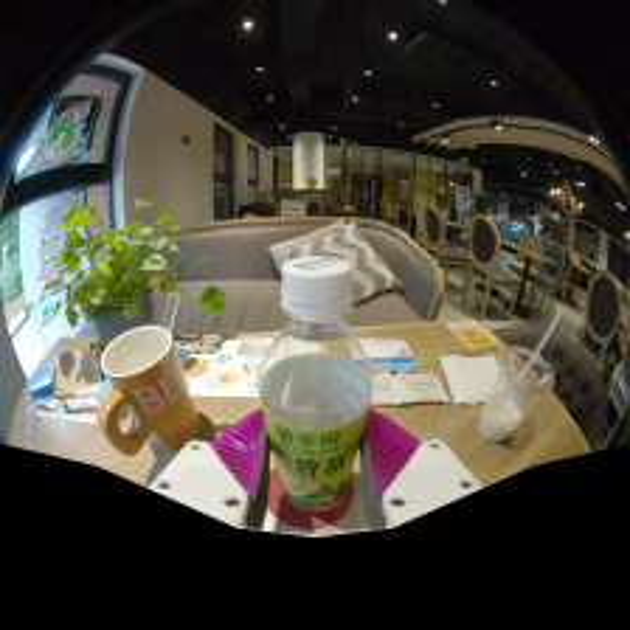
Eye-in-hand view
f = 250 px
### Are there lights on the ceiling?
Yes, several small lights are on the dark ceiling.

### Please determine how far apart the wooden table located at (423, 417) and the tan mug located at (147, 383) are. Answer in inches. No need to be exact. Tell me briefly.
approx 13 in

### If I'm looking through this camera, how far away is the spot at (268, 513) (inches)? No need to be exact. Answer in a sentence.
The camera is 7 in from the spot at (268, 513).

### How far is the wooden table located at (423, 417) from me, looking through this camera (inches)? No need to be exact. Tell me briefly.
11 in.

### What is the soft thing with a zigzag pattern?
A cushion.

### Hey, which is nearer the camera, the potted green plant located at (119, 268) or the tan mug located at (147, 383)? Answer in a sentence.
The tan mug is in front.

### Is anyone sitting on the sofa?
No, it's empty.

